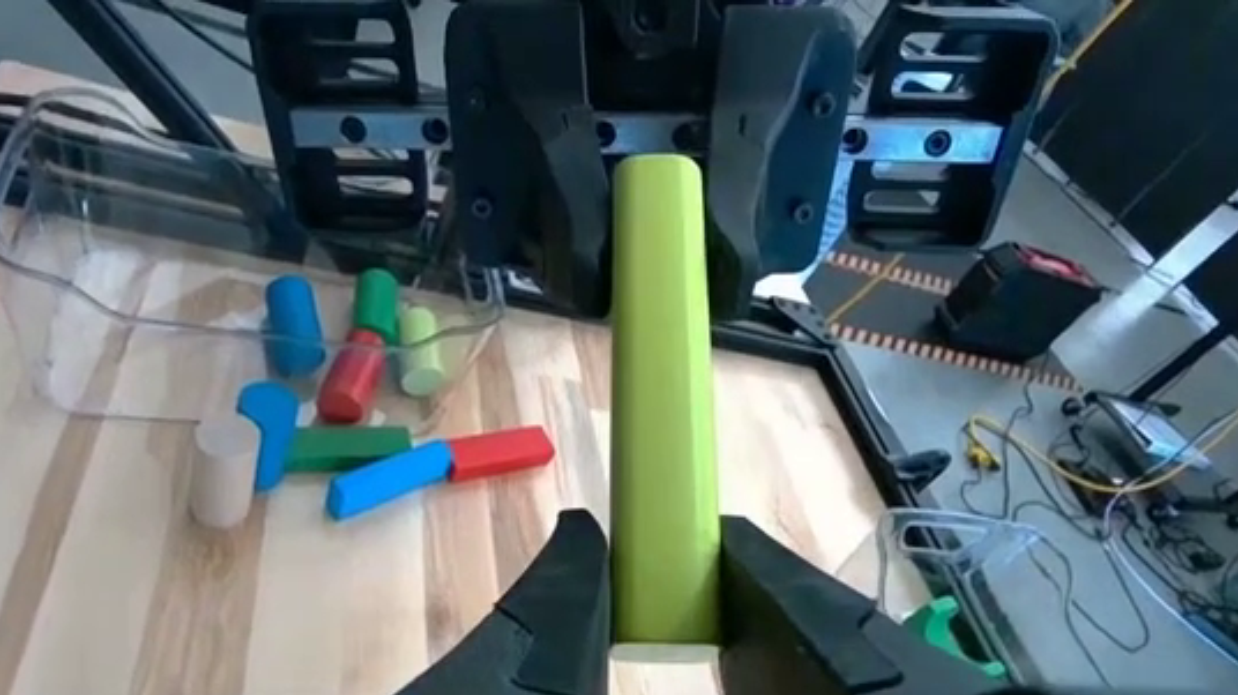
### From this photo, how wide is the yellow-green bar seen at <664, 453>? Give it in mm. Use a full sentence.
Width-wise, the yellow-green bar seen at <664, 453> comes in at 14 millimetres.

### So how far away from us is the blue block seen at <361, 488> in this picture? Give it in mm. Use a full sentence.
From where the picture was taken, the blue block seen at <361, 488> is about 422 millimetres away.

